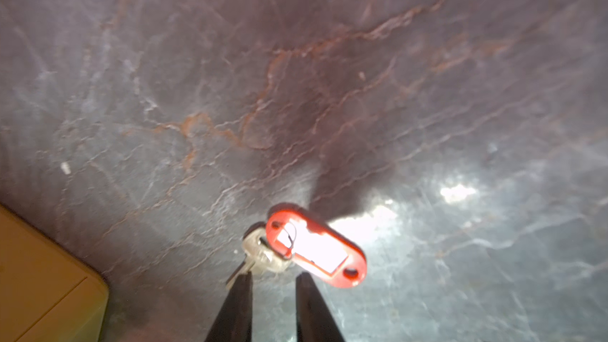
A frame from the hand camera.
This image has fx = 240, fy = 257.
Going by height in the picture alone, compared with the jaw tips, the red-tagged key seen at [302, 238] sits higher.
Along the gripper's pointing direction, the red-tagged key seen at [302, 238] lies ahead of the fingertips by 2 cm.
